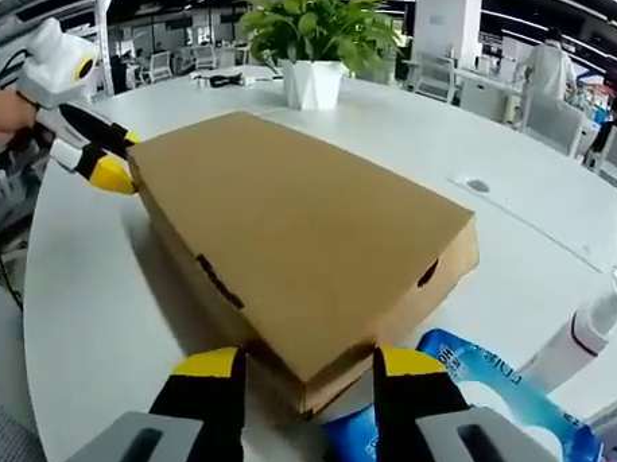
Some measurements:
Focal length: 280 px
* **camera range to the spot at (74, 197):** 13.9 in.
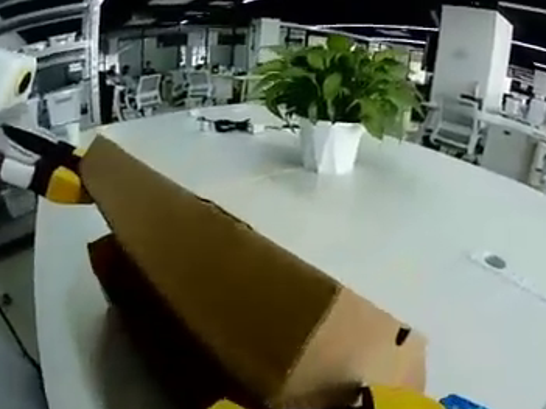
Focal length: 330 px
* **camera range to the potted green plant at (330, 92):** 24.0 in.
